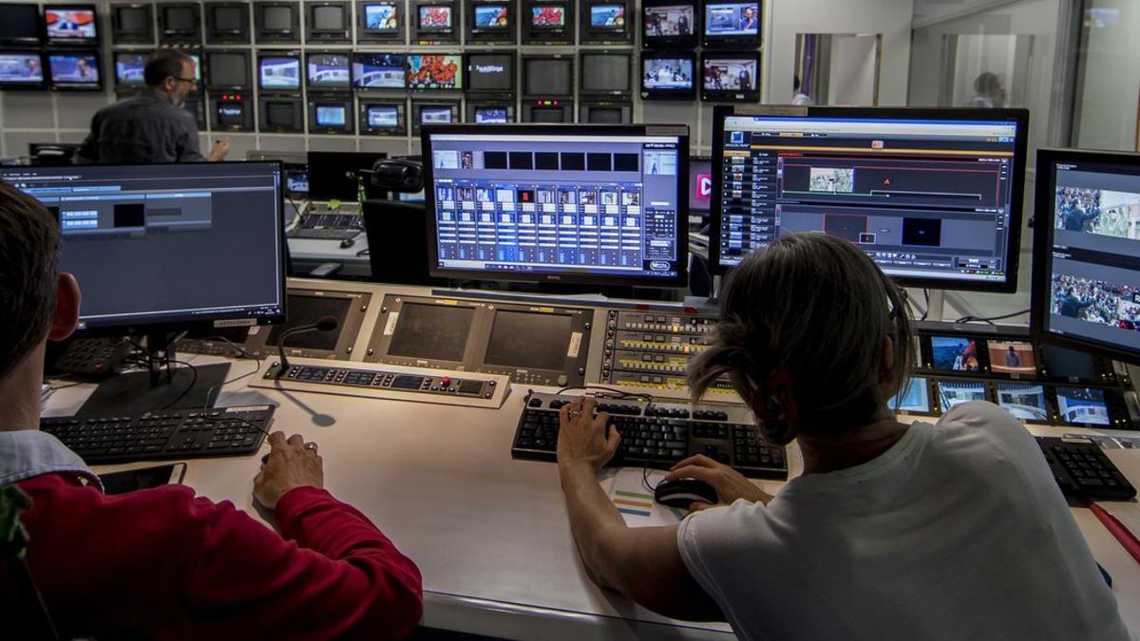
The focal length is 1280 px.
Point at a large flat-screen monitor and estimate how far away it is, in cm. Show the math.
Position in the image: (877, 188)
Opposite edges: (714, 170), (1020, 204)
Apparent size = sqrt((1020 - 714)^2 + (204 - 170)^2) = 308 px
Physical size ≈ 51.9 cm
Distance from the camera = focal length * physical size / apparent size = 1280 * 51.9 / 308 = 215.7 cm
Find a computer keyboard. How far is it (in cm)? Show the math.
Position in the image: (656, 434)
Opposite edges: (520, 422), (782, 447)
Apparent size = sqrt((782 - 520)^2 + (447 - 422)^2) = 263 px
Physical size ≈ 40.9 cm
Distance from the camera = focal length * physical size / apparent size = 1280 * 40.9 / 263 = 199.1 cm
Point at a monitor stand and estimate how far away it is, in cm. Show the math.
Position in the image: (158, 385)
Opposite edges: (76, 412), (228, 368)
Apparent size = sqrt((228 - 76)^2 + (412 - 368)^2) = 158 px
Physical size ≈ 27.6 cm
Distance from the camera = focal length * physical size / apparent size = 1280 * 27.6 / 158 = 223.6 cm
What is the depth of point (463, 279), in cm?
237.5
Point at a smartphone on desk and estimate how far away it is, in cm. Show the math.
Position in the image: (142, 478)
Opposite edges: (103, 485), (184, 471)
Apparent size = sqrt((184 - 103)^2 + (485 - 471)^2) = 82 px
Physical size ≈ 12.3 cm
Distance from the camera = focal length * physical size / apparent size = 1280 * 12.3 / 82 = 192.0 cm
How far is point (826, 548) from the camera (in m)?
1.40
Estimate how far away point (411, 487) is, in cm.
188.5
